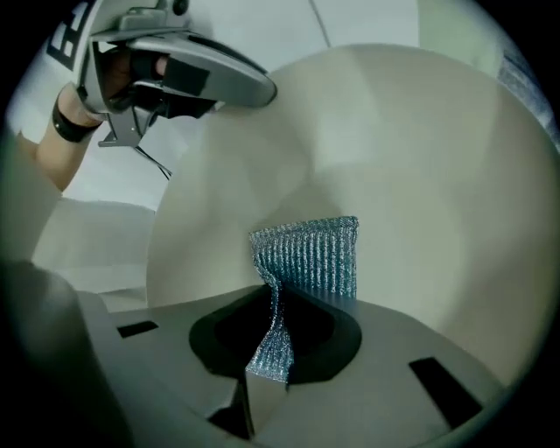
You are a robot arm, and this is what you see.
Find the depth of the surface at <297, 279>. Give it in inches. Estimated at 4.0 in.
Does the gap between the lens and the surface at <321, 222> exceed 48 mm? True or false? True.
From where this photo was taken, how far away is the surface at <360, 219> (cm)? 9.3 cm or so.
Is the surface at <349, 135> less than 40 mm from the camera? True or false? False.
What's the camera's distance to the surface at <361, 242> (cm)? Roughly 9.0 cm.
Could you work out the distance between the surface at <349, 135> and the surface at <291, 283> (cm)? I get 13.9 cm.
